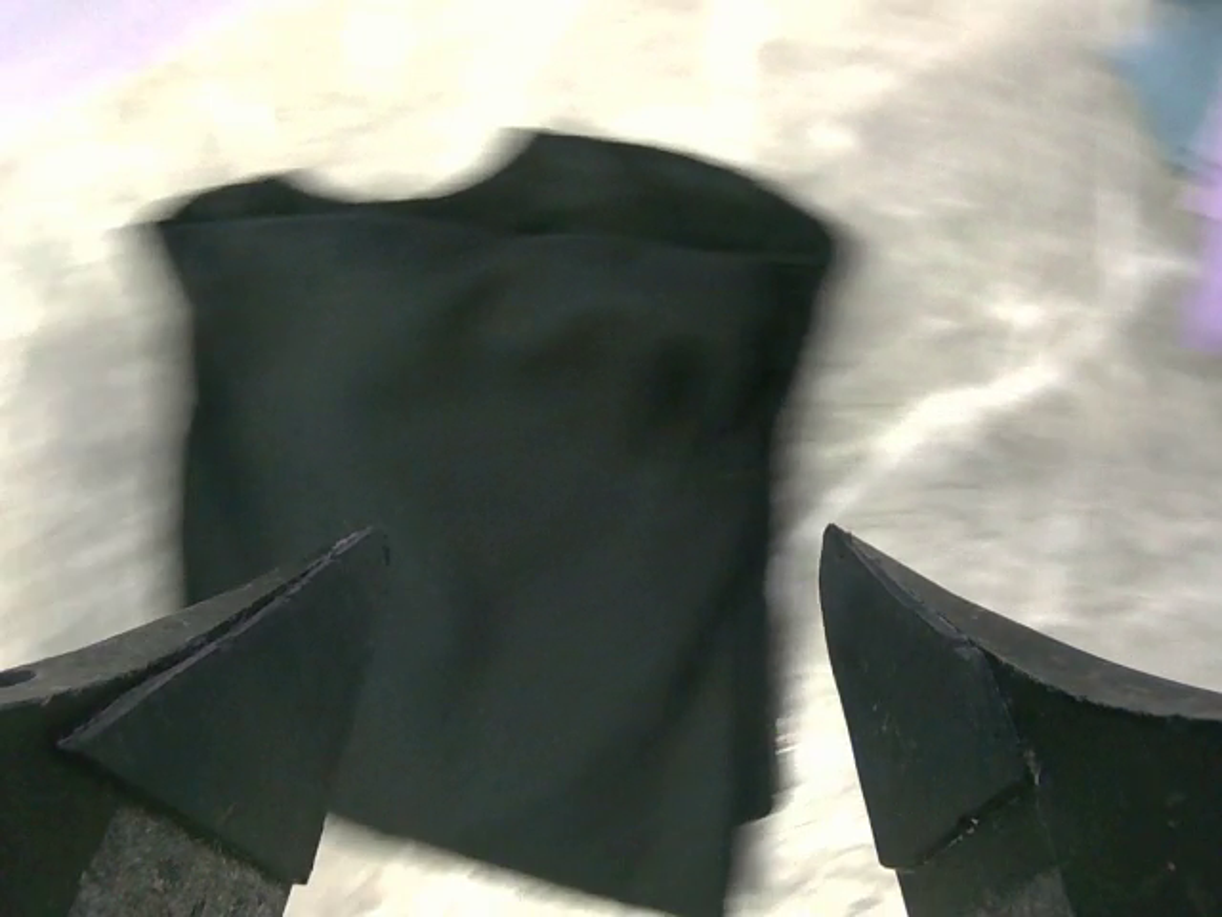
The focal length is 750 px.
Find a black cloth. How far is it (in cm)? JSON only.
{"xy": [524, 371], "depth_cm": 27.2}
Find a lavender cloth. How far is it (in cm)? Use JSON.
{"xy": [65, 48], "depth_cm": 33.5}
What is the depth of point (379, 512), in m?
0.296
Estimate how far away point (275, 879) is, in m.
0.105
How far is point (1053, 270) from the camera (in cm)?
21.3
